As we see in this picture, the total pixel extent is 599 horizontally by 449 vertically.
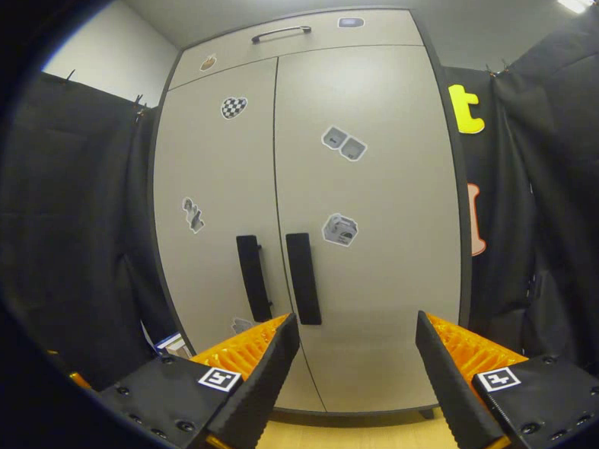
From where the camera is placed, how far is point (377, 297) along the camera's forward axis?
11.59 inches

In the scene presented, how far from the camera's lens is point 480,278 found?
69.4cm

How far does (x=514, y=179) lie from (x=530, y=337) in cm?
72.0

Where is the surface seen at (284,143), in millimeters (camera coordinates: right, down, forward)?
(-25, -123, 316)

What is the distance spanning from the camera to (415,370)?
0.29m

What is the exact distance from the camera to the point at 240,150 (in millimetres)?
334

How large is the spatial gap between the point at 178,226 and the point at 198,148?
5.64 inches

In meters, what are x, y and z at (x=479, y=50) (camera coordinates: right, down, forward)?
(0.777, -0.963, 0.634)

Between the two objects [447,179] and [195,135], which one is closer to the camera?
[447,179]

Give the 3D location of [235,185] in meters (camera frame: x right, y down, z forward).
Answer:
(-0.093, -0.061, 0.338)

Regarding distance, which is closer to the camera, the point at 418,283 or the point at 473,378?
the point at 473,378

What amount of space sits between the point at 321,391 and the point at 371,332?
177 mm

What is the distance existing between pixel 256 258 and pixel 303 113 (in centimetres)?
22.8

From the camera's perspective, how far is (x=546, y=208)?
507mm

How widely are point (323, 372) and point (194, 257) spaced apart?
0.943ft

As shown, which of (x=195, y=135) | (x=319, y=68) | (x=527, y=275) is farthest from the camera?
(x=527, y=275)

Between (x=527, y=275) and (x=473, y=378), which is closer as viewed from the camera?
(x=473, y=378)

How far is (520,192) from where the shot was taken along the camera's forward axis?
0.60m

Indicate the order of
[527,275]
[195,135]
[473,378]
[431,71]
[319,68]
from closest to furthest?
[473,378] < [431,71] < [319,68] < [195,135] < [527,275]

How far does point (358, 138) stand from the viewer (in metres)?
0.29

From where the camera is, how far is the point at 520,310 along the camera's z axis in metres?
0.59

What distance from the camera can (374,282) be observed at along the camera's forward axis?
0.29 meters

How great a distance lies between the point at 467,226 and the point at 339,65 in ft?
1.05
